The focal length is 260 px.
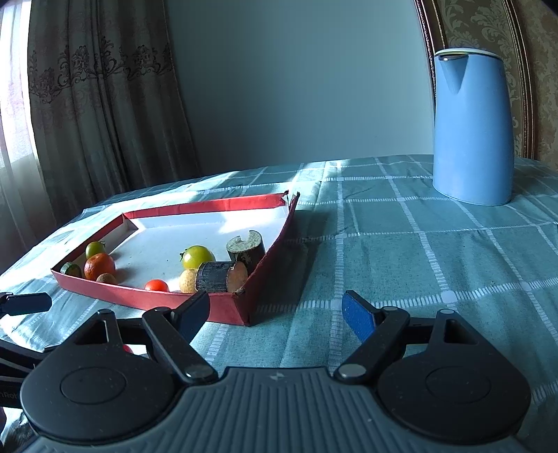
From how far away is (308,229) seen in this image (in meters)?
0.314

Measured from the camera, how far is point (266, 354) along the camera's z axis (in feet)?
0.540

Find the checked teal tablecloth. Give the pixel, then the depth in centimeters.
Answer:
(418, 251), 23.0 centimeters

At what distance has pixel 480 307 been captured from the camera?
0.149 metres

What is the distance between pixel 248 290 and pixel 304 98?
1031 millimetres

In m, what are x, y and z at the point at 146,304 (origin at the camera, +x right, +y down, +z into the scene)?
(-0.121, 0.067, 0.215)

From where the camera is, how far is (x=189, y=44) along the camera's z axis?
1079mm

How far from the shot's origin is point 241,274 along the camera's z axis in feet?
0.727

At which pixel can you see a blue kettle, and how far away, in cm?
[472, 128], 26.2 cm

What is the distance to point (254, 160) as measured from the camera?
4.133 ft

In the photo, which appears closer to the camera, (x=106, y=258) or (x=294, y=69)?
(x=106, y=258)

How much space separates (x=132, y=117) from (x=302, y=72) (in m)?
0.787

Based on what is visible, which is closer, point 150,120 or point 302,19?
point 302,19

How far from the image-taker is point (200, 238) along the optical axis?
0.341m

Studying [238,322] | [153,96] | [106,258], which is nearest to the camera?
[238,322]

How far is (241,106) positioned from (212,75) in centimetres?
25.2

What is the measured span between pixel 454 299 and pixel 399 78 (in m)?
0.953

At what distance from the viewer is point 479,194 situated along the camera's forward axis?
11.44 inches

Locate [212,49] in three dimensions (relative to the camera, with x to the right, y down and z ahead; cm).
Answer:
(-32.2, -92.2, 105.4)
